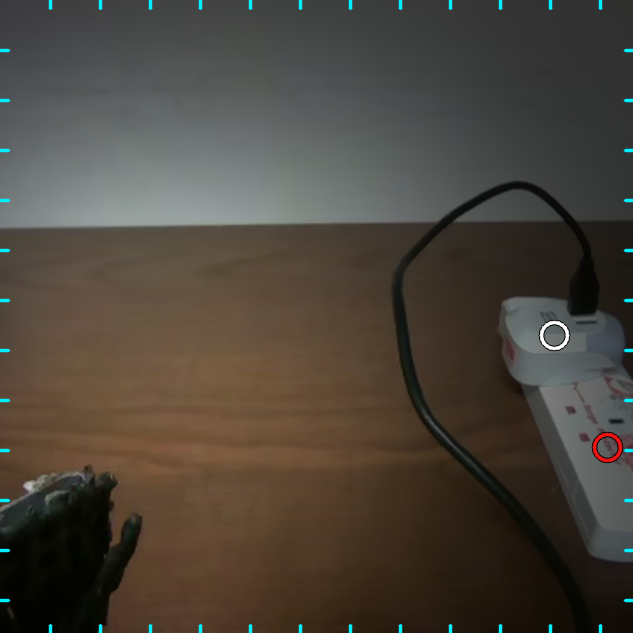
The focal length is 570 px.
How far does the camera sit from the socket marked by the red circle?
29.7 centimeters
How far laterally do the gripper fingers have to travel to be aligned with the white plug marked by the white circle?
10.0 centimeters right
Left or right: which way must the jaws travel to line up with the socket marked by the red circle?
right
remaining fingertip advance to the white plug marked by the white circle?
23.0 centimeters
